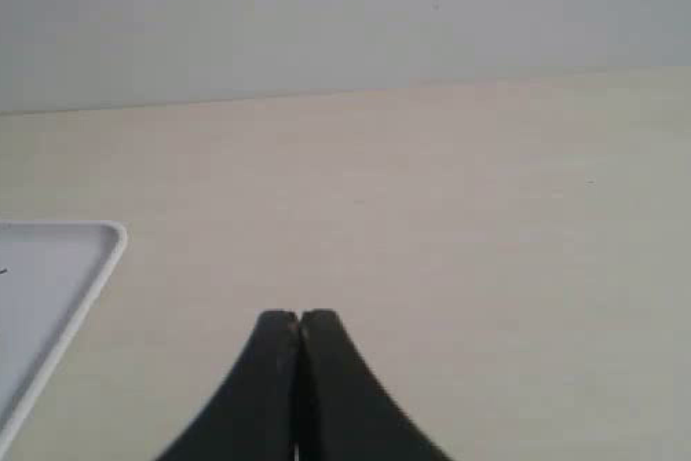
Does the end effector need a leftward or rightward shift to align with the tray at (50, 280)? left
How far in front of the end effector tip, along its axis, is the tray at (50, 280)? 30.7 cm
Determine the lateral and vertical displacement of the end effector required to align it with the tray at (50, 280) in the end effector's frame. left: 16.3 cm, down: 15.9 cm
